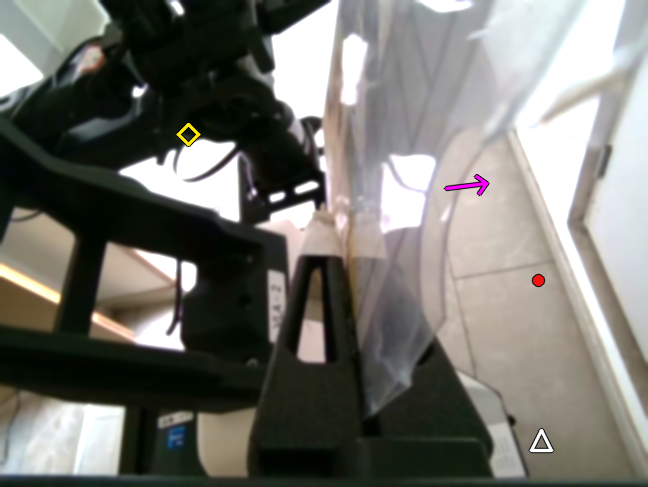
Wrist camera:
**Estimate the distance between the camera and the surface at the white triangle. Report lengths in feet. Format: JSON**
{"result_ft": 3.7}

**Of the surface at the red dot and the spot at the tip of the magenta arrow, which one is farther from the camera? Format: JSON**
{"result": "spot at the tip of the magenta arrow"}

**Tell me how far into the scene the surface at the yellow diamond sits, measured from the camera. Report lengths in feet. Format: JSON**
{"result_ft": 1.5}

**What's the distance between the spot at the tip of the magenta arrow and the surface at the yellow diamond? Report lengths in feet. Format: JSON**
{"result_ft": 4.2}

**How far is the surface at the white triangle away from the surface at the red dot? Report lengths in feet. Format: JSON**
{"result_ft": 1.4}

